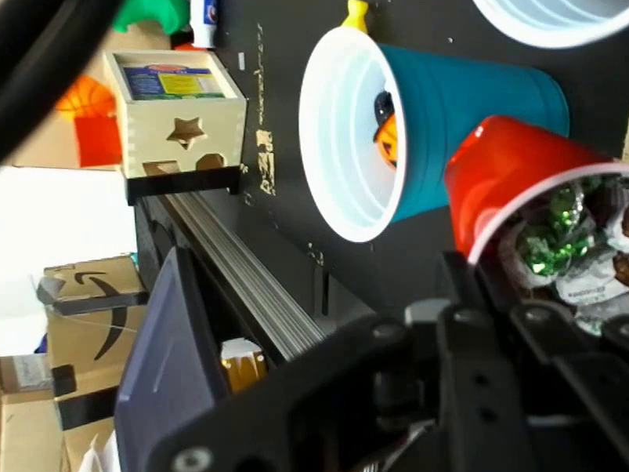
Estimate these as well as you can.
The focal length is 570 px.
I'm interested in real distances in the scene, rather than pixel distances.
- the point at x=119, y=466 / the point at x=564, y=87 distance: 775 millimeters.
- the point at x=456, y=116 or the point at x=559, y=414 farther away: The point at x=456, y=116.
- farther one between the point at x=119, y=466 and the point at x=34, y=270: The point at x=34, y=270.
